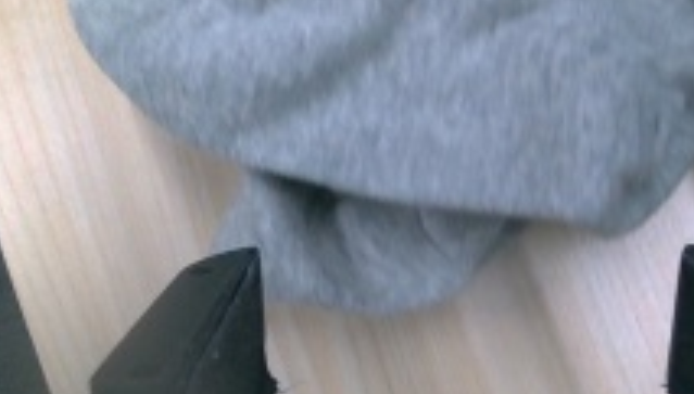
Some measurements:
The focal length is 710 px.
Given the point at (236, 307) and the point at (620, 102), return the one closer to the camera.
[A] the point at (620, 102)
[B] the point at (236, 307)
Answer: B
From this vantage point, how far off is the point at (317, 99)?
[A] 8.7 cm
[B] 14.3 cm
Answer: B
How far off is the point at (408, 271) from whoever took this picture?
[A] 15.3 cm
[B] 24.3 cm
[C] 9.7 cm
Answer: A
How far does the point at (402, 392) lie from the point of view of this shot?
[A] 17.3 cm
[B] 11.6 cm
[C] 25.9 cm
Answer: A
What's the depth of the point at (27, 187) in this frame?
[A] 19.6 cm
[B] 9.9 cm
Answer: A
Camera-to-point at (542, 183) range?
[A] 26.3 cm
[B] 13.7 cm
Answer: B
